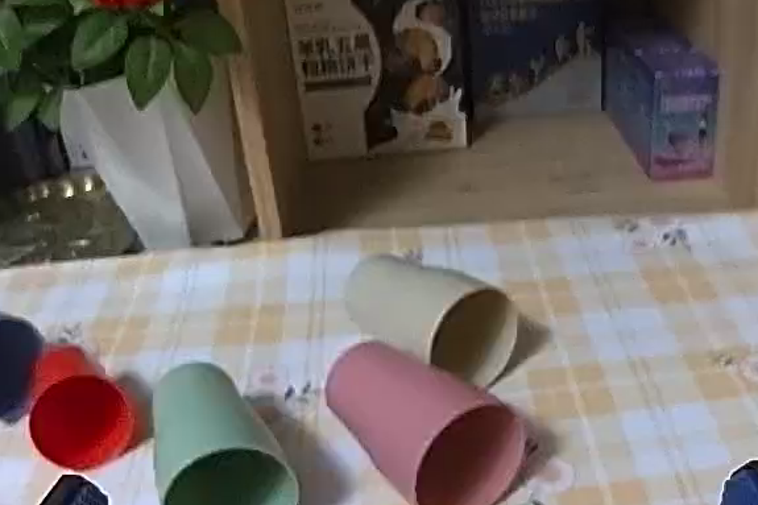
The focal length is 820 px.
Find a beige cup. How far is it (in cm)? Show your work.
Location: (418, 306)
Edge pixels: (350, 274), (514, 350)
Apparent span = sqrt((514 - 350)**2 + (350 - 274)**2) = 181 px
Actual span ~ 11.5 cm
Depth = focal length * actual span / apparent span = 820 * 11.5 / 181 = 52.1 cm
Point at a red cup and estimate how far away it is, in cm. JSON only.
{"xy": [81, 419], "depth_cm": 47.0}
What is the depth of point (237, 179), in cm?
69.0
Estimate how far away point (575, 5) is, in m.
0.847
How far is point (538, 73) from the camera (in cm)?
88.3
